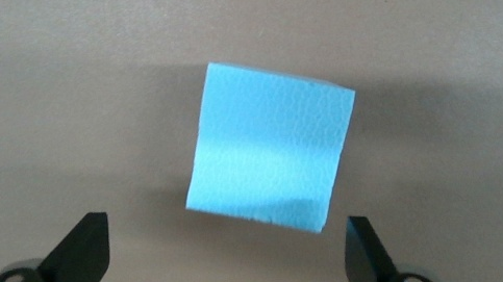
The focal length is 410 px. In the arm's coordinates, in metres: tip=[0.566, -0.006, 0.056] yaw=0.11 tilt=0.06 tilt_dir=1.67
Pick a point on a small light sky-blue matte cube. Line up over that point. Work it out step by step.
Small light sky-blue matte cube: at (272, 127)
Going straight down, the gripper lands at: (234, 197)
Gap right in the picture: about 0.017 m
Gap up in the picture: about 0.048 m
Picture right, in the arm's axes = (cos(yaw), sin(yaw)) = (cos(0.11), sin(0.11)) = (0.994, 0.110)
Picture up, in the arm's axes = (-sin(yaw), cos(yaw)) = (-0.110, 0.994)
Move = gap right * picture right + gap up * picture up = 0.017 * (0.994, 0.110) + 0.048 * (-0.110, 0.994) = (0.012, 0.050) m
New position = tip + move = (0.566, -0.006) + (0.012, 0.050) = (0.578, 0.044) m
Length of the move = sqrt(0.012^2 + 0.050^2) = 0.051 m
Already lined up (within 0.02 m)? 0.051 >= 0.02, so no
